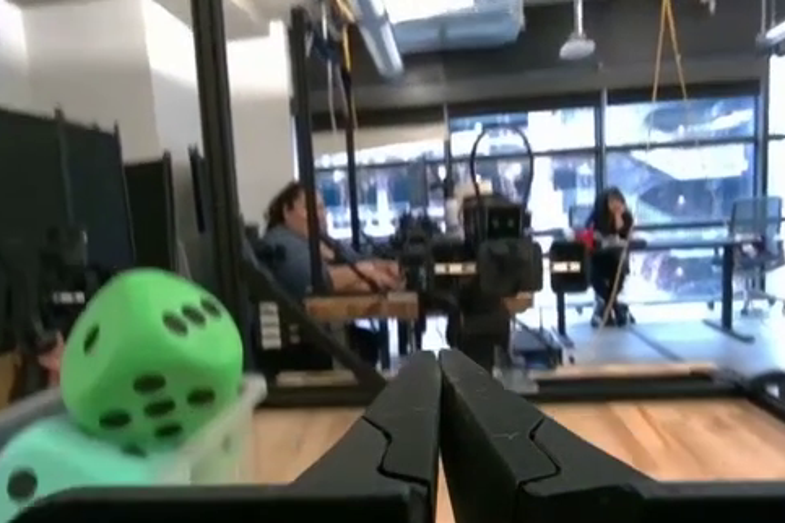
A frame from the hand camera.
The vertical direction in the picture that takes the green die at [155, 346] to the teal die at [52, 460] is down.
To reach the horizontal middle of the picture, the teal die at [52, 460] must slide right.
